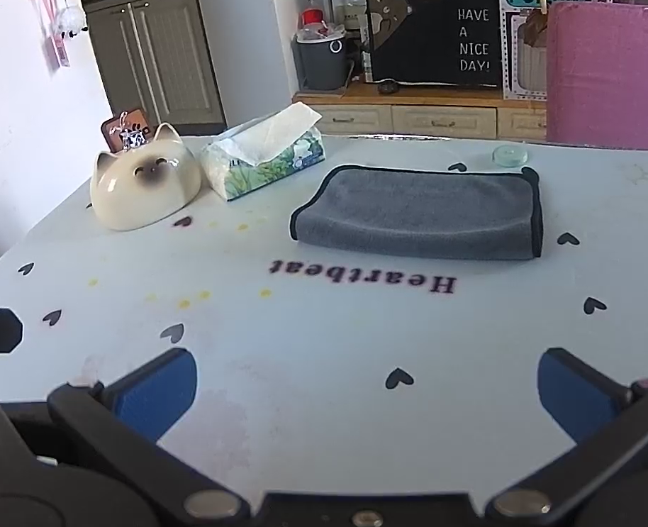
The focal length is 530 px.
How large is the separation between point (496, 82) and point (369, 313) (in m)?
1.944

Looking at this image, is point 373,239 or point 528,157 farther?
point 528,157

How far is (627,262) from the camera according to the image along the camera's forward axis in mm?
527

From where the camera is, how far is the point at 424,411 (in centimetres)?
43.7

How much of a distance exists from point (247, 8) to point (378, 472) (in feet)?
7.738

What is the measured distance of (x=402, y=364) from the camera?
0.484 metres

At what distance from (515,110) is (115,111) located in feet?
7.647

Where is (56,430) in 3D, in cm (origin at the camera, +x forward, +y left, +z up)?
(8.0, 4.6, -2.9)

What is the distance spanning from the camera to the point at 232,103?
2661mm

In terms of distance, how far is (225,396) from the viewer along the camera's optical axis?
48.7 centimetres

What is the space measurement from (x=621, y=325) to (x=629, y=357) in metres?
0.043

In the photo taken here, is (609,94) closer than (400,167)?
No

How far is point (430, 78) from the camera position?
226.8 cm

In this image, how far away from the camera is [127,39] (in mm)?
2635

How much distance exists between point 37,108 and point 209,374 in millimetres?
1132

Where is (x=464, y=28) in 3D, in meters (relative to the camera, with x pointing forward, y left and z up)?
(2.050, -0.595, 1.005)

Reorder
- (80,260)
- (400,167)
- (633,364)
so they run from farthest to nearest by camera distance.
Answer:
(400,167) > (80,260) > (633,364)

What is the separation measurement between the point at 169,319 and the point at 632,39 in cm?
181.3

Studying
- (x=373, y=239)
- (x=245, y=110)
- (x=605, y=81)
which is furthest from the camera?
(x=245, y=110)

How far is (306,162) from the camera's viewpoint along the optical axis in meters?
0.812

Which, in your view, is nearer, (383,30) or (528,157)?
(528,157)

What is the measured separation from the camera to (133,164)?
0.719 metres

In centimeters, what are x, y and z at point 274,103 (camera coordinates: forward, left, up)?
(256.2, 25.6, 79.9)
